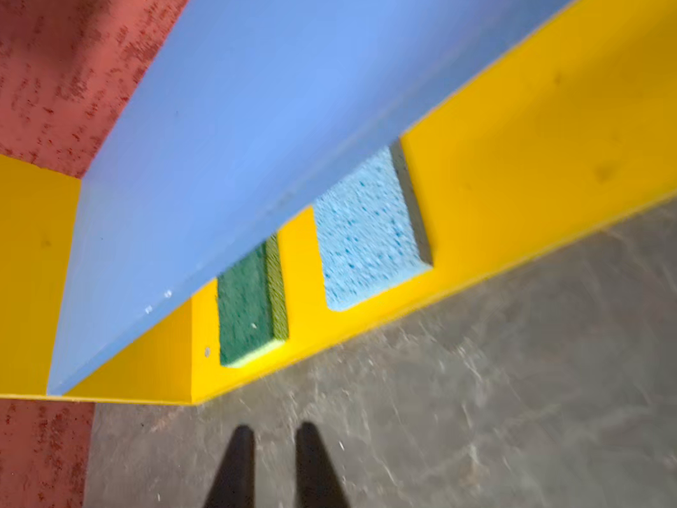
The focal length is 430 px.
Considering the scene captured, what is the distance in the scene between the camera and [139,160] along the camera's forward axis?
10.73 inches

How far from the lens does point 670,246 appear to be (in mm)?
200

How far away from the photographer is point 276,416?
0.34 m

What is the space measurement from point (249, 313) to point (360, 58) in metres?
0.24

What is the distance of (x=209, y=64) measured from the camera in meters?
0.22

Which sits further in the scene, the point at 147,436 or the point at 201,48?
the point at 147,436

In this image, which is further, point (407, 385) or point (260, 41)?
point (407, 385)

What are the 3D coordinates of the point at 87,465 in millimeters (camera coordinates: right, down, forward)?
(-361, 282, 592)

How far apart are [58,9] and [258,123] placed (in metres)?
0.36

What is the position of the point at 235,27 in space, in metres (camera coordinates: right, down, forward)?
(-0.052, -0.108, 0.202)

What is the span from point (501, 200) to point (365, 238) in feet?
0.26

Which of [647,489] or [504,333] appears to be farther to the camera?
[504,333]

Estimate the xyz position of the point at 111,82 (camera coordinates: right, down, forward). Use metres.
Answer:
(-0.270, -0.190, 0.455)

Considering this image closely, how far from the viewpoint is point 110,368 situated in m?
0.36

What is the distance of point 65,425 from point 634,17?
0.80 meters

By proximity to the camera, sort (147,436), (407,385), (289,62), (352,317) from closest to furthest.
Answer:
1. (289,62)
2. (407,385)
3. (352,317)
4. (147,436)

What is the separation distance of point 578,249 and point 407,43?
0.15m

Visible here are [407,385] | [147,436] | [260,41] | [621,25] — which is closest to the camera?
[260,41]

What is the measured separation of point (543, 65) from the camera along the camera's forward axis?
0.23m

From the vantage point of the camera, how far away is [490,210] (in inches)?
9.45

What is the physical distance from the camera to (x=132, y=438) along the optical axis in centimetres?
51.3

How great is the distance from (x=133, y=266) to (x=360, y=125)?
17.4 cm

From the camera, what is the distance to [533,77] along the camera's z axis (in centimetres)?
23.5
